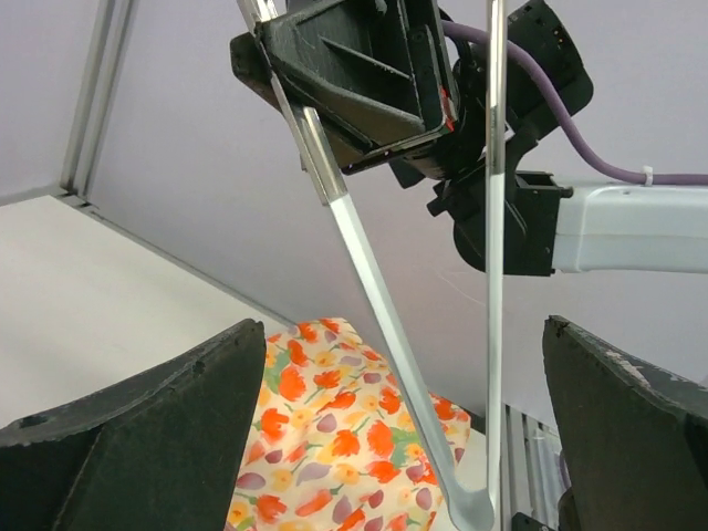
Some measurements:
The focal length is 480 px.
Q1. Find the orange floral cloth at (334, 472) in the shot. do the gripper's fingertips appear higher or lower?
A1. The gripper's fingertips are higher in the shot.

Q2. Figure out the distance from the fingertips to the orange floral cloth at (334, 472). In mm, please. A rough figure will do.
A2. Looks like 371 millimetres.

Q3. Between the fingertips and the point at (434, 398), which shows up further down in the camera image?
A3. In the camera image, the point at (434, 398) appears further down.

